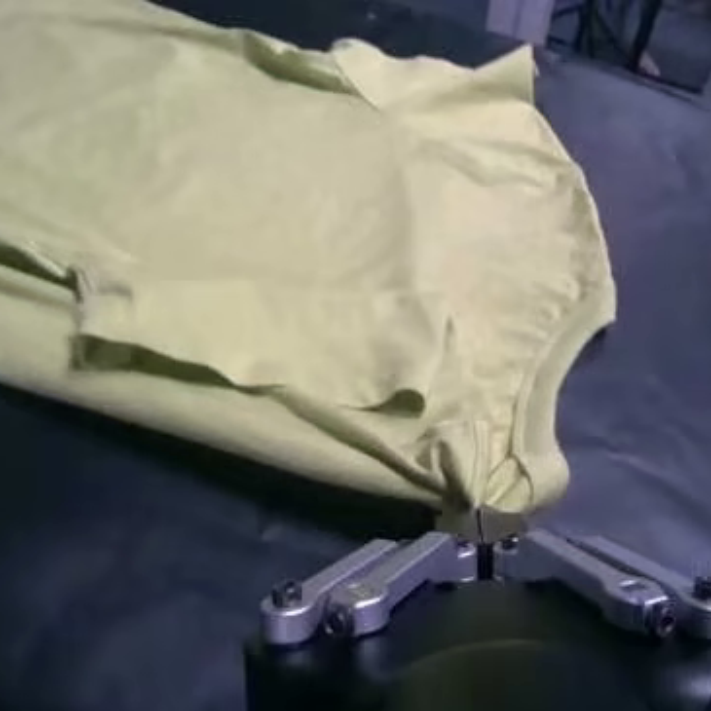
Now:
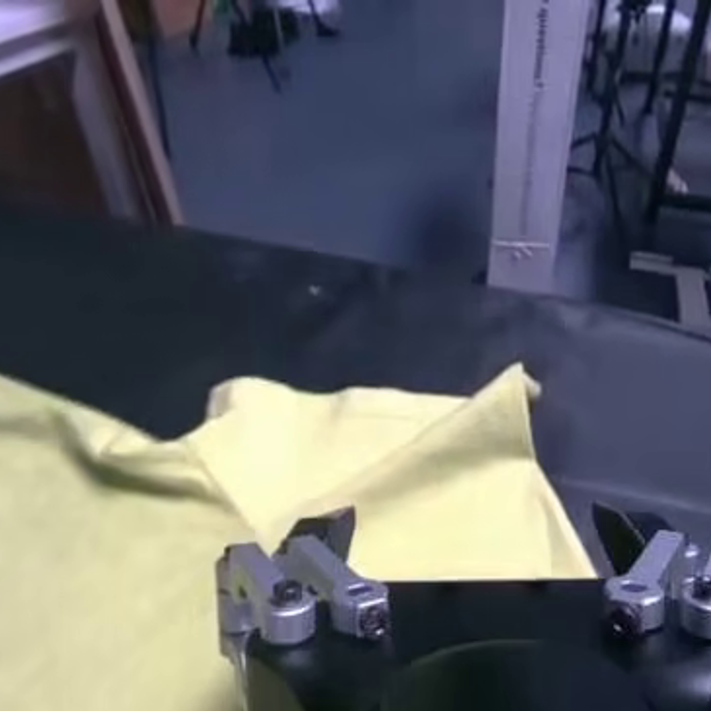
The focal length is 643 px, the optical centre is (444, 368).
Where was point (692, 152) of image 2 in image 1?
[668, 41]
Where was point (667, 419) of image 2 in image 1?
[601, 110]
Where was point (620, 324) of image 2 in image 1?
[580, 63]
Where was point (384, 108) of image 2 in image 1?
out of view
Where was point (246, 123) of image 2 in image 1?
out of view
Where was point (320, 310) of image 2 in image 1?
[377, 29]
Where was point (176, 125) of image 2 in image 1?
out of view
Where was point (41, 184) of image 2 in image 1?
out of view
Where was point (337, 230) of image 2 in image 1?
hidden
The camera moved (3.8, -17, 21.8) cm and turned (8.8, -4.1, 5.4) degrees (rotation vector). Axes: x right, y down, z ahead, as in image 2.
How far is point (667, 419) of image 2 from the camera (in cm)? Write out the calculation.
Same point in image 1: (601, 110)
Lens distortion: small
Without the rotation = (601, 110) rotated by (-8.8, 4.1, -5.4) degrees = (622, 200)
Disparity in y = 200 - 419 = -219 px
Pixels from centre = 200 - 368 = -168 px
Depth = (focal length * move down - pixels from centre * move ahead) / disparity = (643 * (-17) - (-168) * 21.8) / (-219) = (-10931 - (-3662.4)) / (-219) = -7268.6 / (-219) = 33.2 cm
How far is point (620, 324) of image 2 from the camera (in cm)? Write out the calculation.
Same point in image 1: (580, 63)
Lens distortion: small
Without the rotation = (580, 63) rotated by (-8.8, 4.1, -5.4) degrees = (596, 160)
Disparity in y = 160 - 324 = -164 px
Pixels from centre = 160 - 368 = -208 px
Depth = (focal length * move down - pixels from centre * move ahead) / disparity = (643 * (-17) - (-208) * 21.8) / (-164) = (-10931 - (-4534.4)) / (-164) = -6396.6 / (-164) = 39.0 cm
